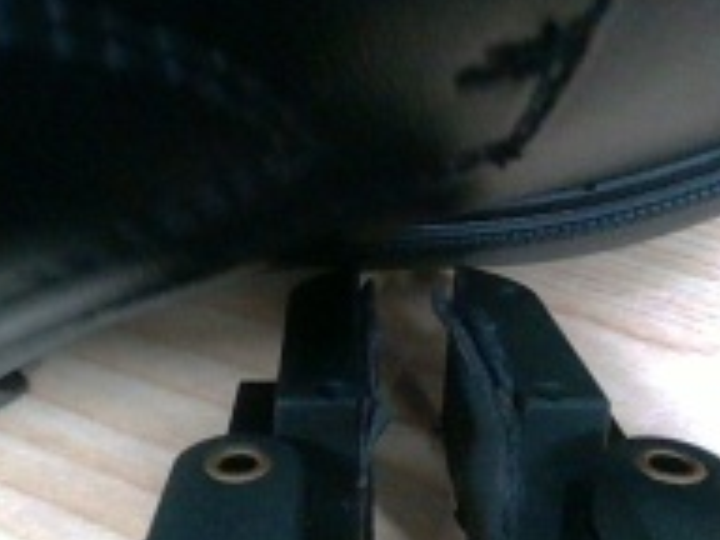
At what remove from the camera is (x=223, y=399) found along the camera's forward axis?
11.7 centimetres

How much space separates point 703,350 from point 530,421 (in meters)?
0.056

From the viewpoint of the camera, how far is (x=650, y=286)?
0.121 m

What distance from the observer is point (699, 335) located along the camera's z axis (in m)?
0.118

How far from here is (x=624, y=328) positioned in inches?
4.67

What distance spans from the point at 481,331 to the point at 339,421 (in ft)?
0.067

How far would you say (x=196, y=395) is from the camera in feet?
0.386

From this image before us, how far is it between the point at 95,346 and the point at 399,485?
5.0cm

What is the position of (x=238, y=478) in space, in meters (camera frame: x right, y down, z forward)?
(-0.010, 0.017, 0.065)

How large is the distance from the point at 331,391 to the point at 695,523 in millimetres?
31

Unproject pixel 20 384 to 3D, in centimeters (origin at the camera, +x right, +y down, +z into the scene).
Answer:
(-5.0, 1.7, 11.8)

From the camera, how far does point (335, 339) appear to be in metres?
0.081

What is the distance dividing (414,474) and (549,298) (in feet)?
0.109

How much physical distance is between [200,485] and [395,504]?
0.166 feet

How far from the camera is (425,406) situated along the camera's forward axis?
0.111m

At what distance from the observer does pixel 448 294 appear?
0.304 feet

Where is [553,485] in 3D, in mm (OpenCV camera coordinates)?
(17, 20, 74)

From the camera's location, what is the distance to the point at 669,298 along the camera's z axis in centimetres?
12.0
